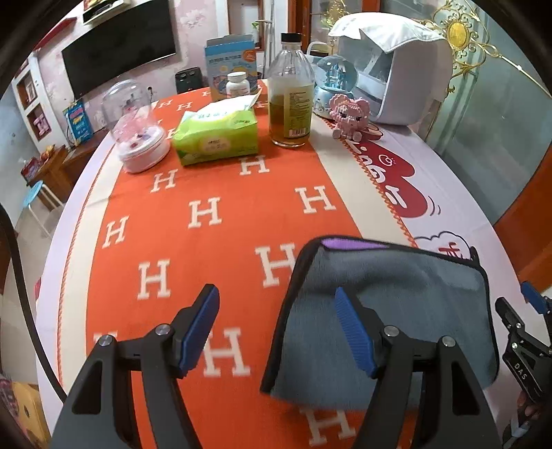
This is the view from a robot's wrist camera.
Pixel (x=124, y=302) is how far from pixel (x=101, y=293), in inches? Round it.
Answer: 2
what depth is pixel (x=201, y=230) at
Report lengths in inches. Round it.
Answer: 10
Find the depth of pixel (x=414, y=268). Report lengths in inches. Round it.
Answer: 8
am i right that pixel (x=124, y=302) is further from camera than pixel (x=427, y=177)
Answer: no
